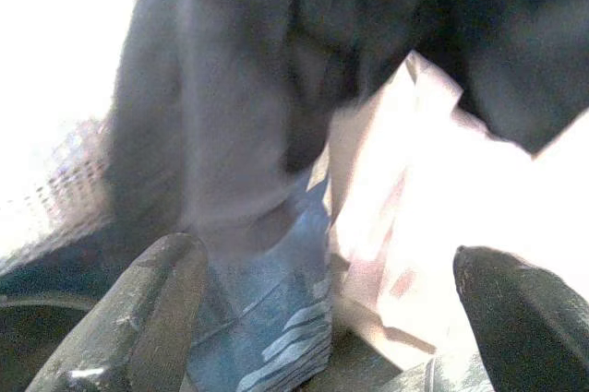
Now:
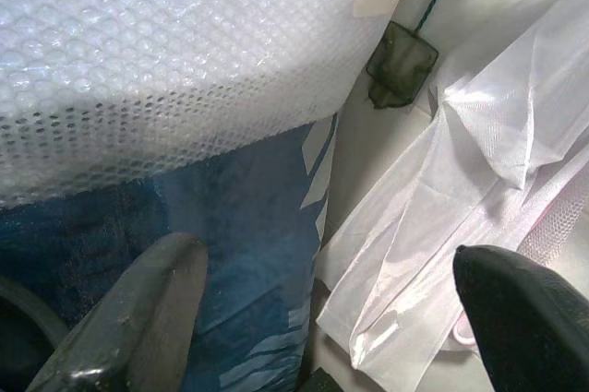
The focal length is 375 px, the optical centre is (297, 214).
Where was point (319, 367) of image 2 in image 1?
[350, 331]
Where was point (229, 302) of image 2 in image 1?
[260, 286]
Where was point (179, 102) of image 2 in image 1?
moved
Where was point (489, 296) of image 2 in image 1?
on the gripper
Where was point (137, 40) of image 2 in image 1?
moved
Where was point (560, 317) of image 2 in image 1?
on the gripper
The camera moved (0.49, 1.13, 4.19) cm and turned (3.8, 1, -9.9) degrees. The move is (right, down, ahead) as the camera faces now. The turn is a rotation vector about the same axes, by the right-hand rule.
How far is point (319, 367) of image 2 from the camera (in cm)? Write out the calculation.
Same point in image 1: (350, 331)
Lens distortion: small
Without the rotation = (350, 331) rotated by (-3.8, -1, 9.9) degrees = (321, 366)
Disparity in x = 321 − 319 = 2 px, too small to triangulate
Depth by eye ≈ 81.4 cm
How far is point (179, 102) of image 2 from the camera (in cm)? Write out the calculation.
Same point in image 1: it moved, so can't triangulate
Depth by eye ≈ 24.8 cm
